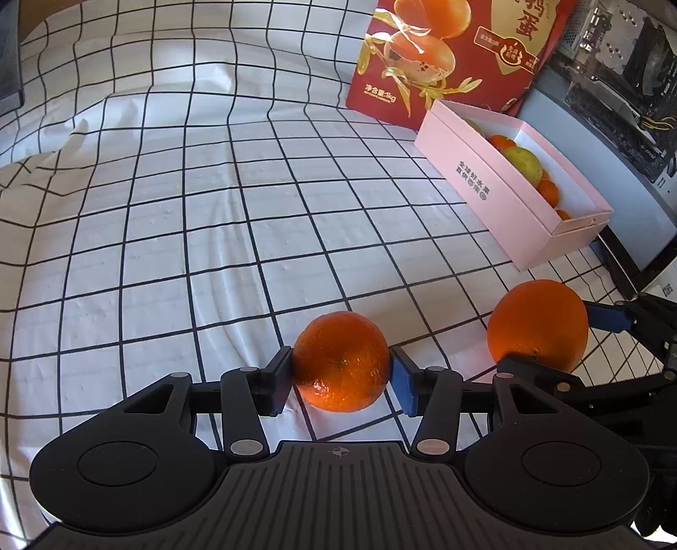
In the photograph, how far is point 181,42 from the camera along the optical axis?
0.230 metres

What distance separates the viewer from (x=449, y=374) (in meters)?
0.096

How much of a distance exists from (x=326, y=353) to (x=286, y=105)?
30.7 cm

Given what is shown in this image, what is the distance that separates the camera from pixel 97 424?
55 mm

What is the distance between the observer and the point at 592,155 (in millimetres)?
305

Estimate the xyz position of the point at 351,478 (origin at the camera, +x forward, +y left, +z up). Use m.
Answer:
(0.052, -0.002, -0.038)

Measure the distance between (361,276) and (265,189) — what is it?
10.7cm

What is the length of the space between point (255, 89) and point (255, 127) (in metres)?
0.046

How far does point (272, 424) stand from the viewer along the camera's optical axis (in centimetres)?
14.6

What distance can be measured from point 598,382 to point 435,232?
8.38 inches

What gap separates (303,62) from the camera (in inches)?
12.46

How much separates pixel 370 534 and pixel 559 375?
13.6 cm

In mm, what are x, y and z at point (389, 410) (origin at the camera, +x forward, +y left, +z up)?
(164, -28, -72)

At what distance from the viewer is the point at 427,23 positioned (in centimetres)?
25.9

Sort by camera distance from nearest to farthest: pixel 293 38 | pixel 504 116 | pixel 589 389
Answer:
pixel 589 389 → pixel 293 38 → pixel 504 116

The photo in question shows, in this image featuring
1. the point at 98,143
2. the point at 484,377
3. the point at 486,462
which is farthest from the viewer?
the point at 98,143

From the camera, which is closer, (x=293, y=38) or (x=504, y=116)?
(x=293, y=38)

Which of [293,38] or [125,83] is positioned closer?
[125,83]

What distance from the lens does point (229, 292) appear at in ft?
0.606

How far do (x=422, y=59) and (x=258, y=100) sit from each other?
0.638 ft

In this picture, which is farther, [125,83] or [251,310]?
[125,83]

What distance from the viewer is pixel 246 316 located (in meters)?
0.178

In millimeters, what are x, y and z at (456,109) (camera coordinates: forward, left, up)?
(316, -138, 200)
